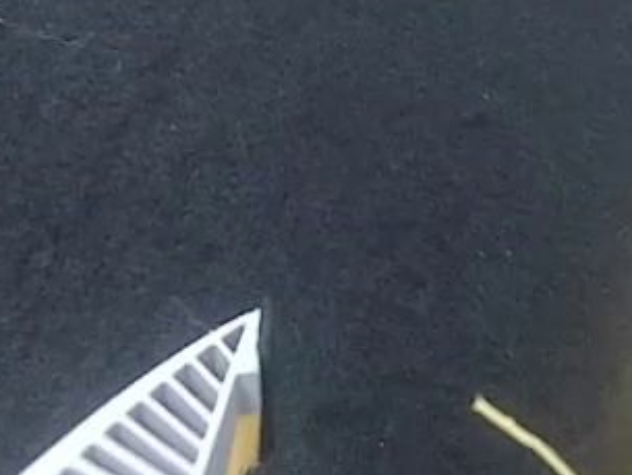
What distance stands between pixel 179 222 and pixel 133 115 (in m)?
0.033

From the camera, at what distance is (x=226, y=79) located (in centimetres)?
25.0

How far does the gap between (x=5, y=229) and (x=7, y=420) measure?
1.74 inches

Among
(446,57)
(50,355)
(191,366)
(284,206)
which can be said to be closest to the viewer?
(191,366)

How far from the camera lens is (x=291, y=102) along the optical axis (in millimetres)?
250

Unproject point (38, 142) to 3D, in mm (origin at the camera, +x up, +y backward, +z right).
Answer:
(23, -227, -65)

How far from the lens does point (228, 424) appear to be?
113 mm

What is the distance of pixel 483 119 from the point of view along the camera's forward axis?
0.261 metres

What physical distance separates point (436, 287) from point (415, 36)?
0.278 ft

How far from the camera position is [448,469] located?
204mm

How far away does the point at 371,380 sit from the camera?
0.693ft

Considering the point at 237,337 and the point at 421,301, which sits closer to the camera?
the point at 237,337

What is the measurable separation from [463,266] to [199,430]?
134 millimetres

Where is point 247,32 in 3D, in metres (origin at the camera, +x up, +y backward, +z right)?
(0.057, -0.261, -0.019)

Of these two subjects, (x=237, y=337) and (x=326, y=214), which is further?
(x=326, y=214)

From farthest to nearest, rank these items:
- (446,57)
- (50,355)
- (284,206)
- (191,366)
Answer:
(446,57) → (284,206) → (50,355) → (191,366)

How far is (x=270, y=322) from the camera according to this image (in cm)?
21.4

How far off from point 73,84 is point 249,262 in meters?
0.065

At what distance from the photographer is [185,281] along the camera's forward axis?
0.216 m

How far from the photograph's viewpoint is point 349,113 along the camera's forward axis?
0.252 m

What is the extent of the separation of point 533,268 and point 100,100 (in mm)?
116

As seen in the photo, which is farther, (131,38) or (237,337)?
(131,38)

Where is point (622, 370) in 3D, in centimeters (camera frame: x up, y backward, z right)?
(-3.2, -22.5, 7.4)
